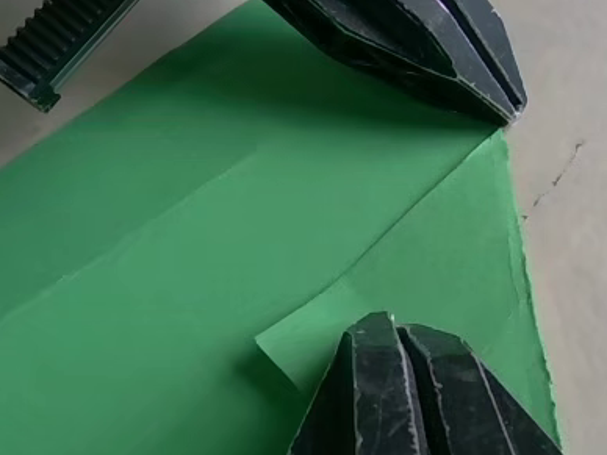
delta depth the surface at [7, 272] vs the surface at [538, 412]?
Approx. 1.0 inches.
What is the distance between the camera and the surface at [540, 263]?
Approx. 4.3 inches.
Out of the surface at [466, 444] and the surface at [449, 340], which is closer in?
The surface at [466, 444].
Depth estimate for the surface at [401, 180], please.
Approx. 4.8 inches.
